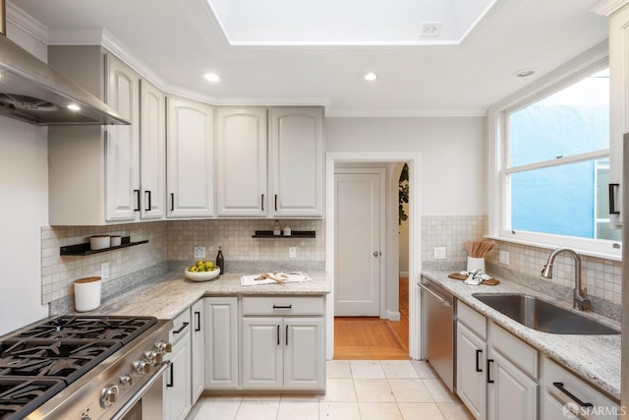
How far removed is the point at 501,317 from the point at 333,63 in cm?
187

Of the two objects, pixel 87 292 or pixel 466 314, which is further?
pixel 466 314

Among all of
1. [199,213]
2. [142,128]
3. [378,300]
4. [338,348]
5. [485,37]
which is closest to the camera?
[485,37]

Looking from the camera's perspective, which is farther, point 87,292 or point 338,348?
point 338,348

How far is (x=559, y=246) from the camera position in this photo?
2035 mm

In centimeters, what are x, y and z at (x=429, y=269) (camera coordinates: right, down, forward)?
(115, 59, 291)

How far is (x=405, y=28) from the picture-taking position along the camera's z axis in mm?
1736

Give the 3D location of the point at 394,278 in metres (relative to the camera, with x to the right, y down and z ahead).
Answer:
(1.09, 0.94, 3.97)

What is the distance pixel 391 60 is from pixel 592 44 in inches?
46.0

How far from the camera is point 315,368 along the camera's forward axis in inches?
90.4

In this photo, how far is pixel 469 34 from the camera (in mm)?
1645

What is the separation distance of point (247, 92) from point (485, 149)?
7.70 feet

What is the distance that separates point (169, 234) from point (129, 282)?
27.2 inches

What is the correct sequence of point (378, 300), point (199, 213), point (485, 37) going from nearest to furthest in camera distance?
point (485, 37)
point (199, 213)
point (378, 300)

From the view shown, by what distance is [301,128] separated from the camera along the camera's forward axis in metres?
2.62

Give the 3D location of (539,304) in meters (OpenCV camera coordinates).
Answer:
(1.56, 0.66, 2.03)

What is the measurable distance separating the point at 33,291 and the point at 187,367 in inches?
39.8

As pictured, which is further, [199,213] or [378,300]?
[378,300]

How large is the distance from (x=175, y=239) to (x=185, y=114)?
1232 millimetres

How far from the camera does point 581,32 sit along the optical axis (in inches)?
63.8

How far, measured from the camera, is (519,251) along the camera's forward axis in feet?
7.98

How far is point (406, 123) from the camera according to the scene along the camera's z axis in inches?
115

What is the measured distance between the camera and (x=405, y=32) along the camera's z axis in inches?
68.4
